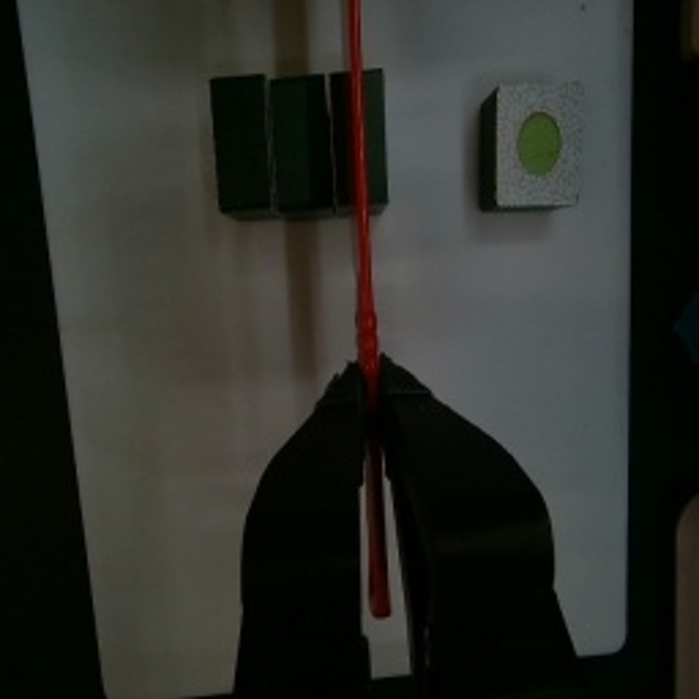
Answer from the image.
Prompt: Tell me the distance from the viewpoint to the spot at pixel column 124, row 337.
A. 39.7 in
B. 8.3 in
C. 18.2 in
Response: B. 8.3 in

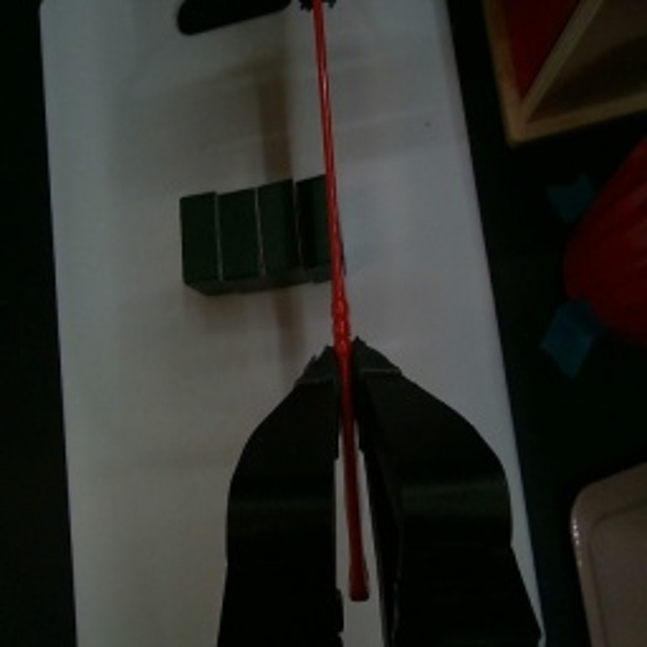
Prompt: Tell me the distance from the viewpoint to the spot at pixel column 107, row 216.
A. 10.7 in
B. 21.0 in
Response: A. 10.7 in

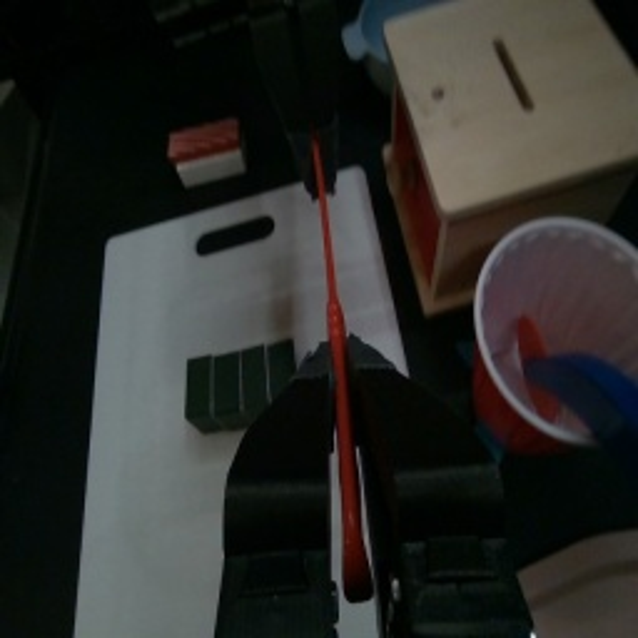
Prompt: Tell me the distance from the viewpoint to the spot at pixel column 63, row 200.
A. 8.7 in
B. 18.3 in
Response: B. 18.3 in

